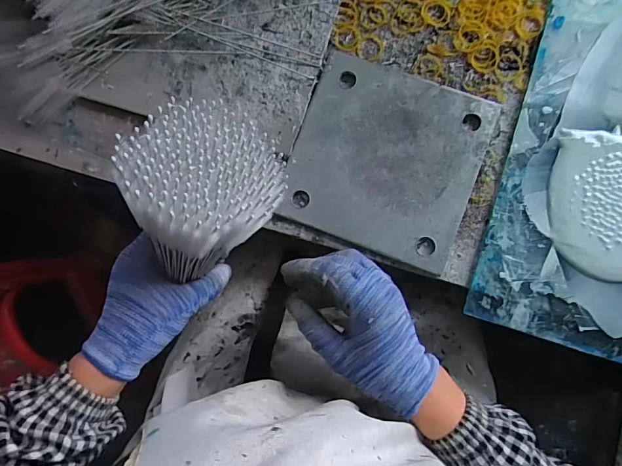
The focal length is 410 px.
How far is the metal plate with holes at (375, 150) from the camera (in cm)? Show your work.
Edge pixels: (299, 128), (471, 191)
Actual size ~ 19.6 cm
Apparent size = sqrt((471 - 299)**2 + (191 - 128)**2) = 183 px
Depth = focal length * actual size / apparent size = 410 * 19.6 / 183 = 43.9 cm
